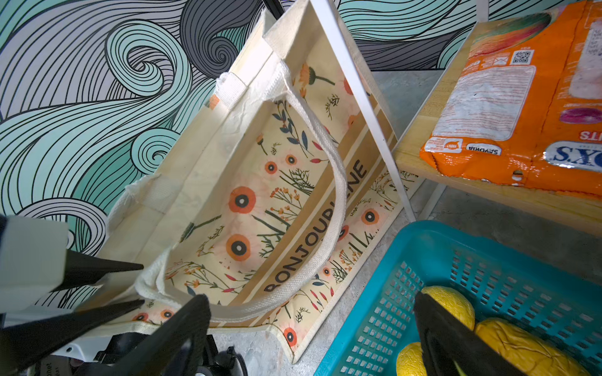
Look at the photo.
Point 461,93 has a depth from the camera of 187 millimeters.
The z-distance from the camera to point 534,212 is 148 millimeters.
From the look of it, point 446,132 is 183 millimeters from the camera.
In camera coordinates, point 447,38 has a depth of 439 millimeters.
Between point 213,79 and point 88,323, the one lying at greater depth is point 213,79.
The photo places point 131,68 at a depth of 510 millimeters.
